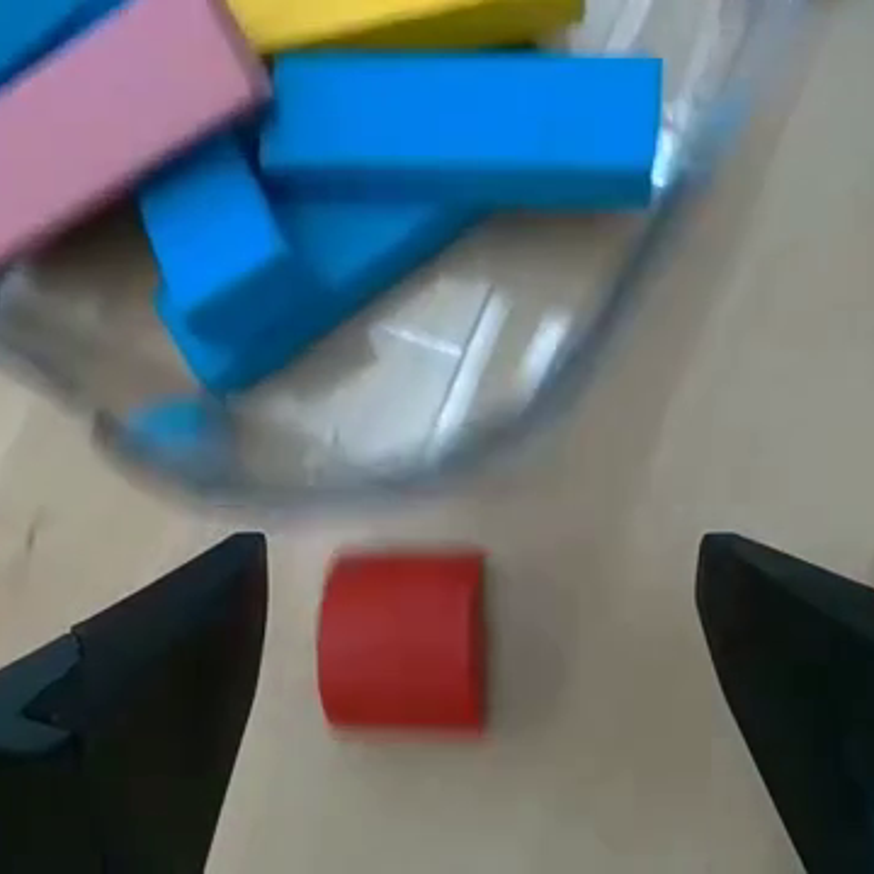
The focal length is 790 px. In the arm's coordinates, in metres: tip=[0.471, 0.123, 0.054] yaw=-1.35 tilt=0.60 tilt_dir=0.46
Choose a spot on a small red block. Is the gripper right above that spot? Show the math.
Small red block: at (401, 637)
Spot straight below the gripper: (498, 598)
Gap right in the picture ≈ -0.017 m
Gap up in the picture ≈ -0.007 m
Picture right, in the arm's axes = (cos(yaw), sin(yaw)) = (cos(-1.35), sin(-1.35)) = (0.219, -0.976)
Picture up, in the arm's axes = (-sin(yaw), cos(yaw)) = (0.976, 0.219)
Move = gap right × picture right + gap up × picture up = -0.017 × (0.219, -0.976) + (-0.007) × (0.976, 0.219) = (-0.011, 0.015) m
Target = tip + move = (0.471, 0.123) + (-0.011, 0.015) = (0.460, 0.138) m
Distance to move = √((-0.011)² + 0.015²) = 0.019 m
Lined up (within 0.02 m)? 0.019 < 0.02, so yes
